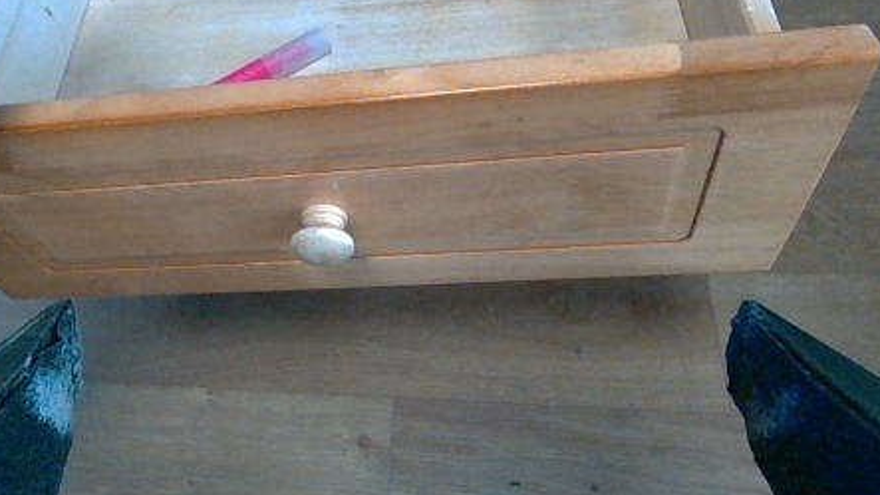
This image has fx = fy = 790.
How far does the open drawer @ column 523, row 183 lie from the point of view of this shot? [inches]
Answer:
11 inches
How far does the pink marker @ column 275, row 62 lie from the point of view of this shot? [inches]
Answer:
16 inches
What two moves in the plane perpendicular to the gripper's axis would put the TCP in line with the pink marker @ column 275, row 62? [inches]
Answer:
left by 1 inch, down by 4 inches
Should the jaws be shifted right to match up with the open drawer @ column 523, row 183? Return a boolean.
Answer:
true
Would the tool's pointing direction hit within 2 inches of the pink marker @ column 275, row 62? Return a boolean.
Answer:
false
